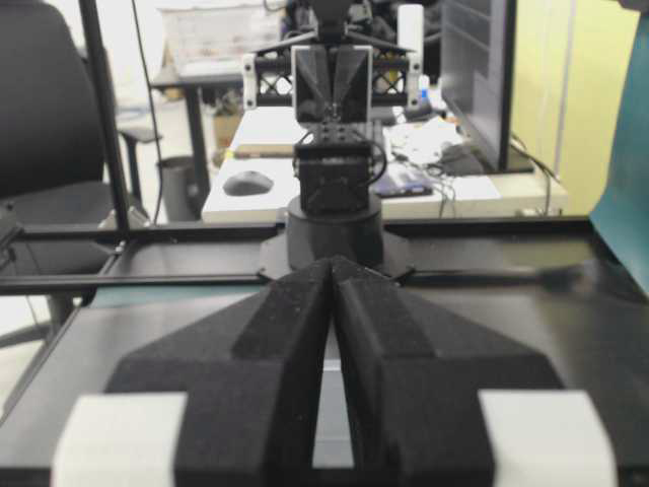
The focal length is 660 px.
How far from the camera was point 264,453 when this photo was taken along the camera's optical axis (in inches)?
3.02

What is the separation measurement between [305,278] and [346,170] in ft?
2.108

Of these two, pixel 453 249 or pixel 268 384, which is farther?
pixel 453 249

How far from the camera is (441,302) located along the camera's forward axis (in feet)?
2.495

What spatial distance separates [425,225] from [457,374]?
0.862 meters

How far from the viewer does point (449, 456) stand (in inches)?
3.10

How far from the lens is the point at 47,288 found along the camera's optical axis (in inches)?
32.72

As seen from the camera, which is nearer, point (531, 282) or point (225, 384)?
point (225, 384)

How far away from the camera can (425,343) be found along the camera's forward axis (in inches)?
3.62

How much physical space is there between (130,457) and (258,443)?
0.048 ft

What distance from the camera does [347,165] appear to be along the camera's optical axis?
0.763 m

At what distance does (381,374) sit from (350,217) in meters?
0.709

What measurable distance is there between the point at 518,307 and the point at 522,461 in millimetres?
710

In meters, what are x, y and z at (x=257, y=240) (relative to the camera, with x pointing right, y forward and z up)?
(-0.090, 0.936, 0.017)

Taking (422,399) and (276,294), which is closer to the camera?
(422,399)

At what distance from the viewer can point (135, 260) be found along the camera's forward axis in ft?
2.920

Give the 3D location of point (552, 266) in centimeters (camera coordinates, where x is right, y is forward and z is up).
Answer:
(29.3, 83.3, -1.7)

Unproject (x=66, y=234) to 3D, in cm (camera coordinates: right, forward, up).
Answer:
(-37.2, 96.4, 2.7)

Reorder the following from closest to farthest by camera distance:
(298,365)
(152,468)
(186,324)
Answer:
(152,468)
(298,365)
(186,324)

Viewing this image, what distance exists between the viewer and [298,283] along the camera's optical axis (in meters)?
0.128

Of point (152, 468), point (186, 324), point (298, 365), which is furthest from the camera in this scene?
point (186, 324)

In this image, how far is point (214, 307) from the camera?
2.539ft

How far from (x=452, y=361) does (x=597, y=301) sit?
2.435ft
